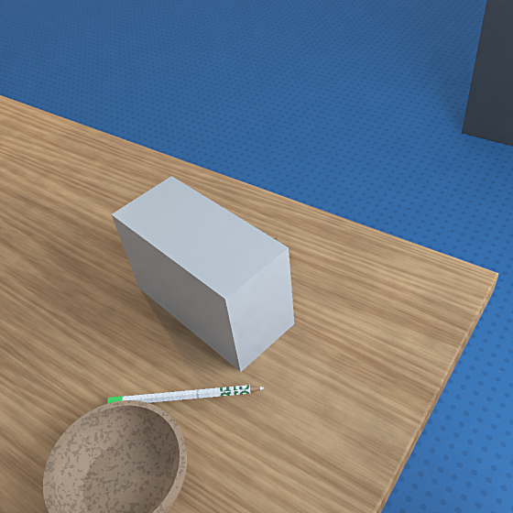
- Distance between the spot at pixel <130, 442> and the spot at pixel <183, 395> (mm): 56
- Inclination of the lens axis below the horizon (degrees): 46
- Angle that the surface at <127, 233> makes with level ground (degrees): 89
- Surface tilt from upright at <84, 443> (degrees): 34
